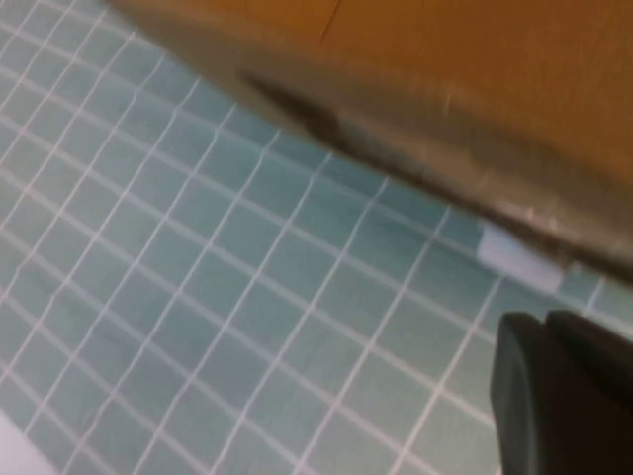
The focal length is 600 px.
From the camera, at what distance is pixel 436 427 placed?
1.122 feet

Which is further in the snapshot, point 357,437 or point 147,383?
point 147,383

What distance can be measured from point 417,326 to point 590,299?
0.097 meters

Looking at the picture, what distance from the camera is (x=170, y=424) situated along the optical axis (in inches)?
15.72

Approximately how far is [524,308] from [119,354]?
0.278 meters

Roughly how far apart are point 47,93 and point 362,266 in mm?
359

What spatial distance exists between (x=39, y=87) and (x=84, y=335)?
0.261 meters

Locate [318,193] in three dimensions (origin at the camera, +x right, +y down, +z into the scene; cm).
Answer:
(0.7, -3.6, 42.2)

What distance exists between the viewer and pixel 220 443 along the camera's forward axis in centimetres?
38.2

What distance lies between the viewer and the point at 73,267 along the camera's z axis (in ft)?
1.559

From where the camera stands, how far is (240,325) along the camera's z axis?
1.335 ft

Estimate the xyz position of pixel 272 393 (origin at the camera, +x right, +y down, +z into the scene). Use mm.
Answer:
(-23, 95, 382)

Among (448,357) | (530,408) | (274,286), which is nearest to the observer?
(530,408)

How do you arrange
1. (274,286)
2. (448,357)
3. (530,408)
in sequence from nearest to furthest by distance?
(530,408) < (448,357) < (274,286)

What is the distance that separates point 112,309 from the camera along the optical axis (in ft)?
1.471

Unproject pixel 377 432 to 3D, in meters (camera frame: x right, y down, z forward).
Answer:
(0.040, 0.111, 0.352)

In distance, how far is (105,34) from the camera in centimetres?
55.9

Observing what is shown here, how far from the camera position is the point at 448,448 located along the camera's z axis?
33.6 centimetres

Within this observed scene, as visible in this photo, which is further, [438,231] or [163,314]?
[163,314]

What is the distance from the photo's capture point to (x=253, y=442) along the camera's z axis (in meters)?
0.375

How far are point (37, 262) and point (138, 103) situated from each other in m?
0.157

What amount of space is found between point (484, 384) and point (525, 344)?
25.8 cm
